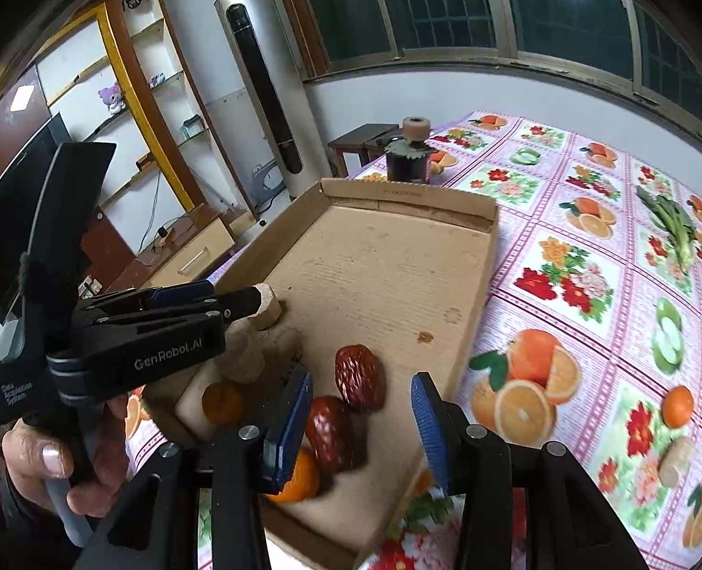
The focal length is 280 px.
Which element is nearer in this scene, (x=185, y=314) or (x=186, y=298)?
(x=185, y=314)

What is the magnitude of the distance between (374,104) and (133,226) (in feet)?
5.85

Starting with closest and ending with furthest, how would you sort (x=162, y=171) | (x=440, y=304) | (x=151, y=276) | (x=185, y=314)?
(x=185, y=314) → (x=440, y=304) → (x=151, y=276) → (x=162, y=171)

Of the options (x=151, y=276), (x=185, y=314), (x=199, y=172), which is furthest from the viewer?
(x=199, y=172)

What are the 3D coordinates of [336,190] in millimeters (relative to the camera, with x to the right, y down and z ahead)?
(-18, -112, 320)

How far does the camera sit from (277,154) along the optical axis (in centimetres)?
178.6

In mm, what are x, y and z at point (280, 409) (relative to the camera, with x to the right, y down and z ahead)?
(-24, 42, 87)

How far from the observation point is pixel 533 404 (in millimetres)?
143

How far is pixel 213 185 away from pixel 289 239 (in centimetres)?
191.9

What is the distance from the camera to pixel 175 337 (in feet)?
0.31

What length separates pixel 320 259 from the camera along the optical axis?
0.28m

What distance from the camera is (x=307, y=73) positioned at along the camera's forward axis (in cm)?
157.6

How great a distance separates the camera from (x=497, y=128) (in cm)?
45.2

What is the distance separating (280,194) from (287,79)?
3.309 feet

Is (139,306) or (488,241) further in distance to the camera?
(488,241)

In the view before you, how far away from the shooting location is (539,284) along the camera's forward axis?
0.667ft

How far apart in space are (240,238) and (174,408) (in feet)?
6.21

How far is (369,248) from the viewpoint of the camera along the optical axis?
0.892 feet

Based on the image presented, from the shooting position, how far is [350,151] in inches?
55.15

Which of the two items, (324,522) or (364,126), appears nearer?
(324,522)

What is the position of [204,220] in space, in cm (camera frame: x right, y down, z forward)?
(-93.2, -42.6, 158.6)

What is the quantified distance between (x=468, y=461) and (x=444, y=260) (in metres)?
0.20

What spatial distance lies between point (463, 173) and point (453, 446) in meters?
0.38
